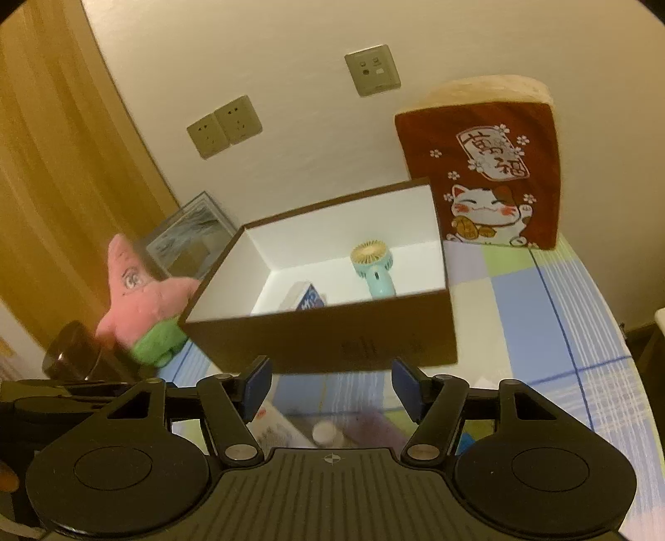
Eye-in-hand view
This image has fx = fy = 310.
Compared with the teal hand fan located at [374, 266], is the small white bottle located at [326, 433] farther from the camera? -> No
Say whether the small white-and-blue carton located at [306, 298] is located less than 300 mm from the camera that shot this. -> No
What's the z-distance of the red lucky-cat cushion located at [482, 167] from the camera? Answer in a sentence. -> The camera depth at the red lucky-cat cushion located at [482, 167] is 368 mm.
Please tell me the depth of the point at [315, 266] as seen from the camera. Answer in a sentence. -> From the viewpoint of this photo, the point at [315, 266] is 569 mm away.
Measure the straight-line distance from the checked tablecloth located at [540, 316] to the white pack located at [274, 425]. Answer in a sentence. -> The distance of the checked tablecloth located at [540, 316] from the white pack located at [274, 425] is about 329 mm.
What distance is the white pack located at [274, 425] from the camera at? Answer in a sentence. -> From where the picture was taken, the white pack located at [274, 425] is about 281 mm away.
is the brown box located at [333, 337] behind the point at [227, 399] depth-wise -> Yes
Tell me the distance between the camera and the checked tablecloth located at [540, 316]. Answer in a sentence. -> The estimated depth of the checked tablecloth located at [540, 316] from the camera is 318 mm.
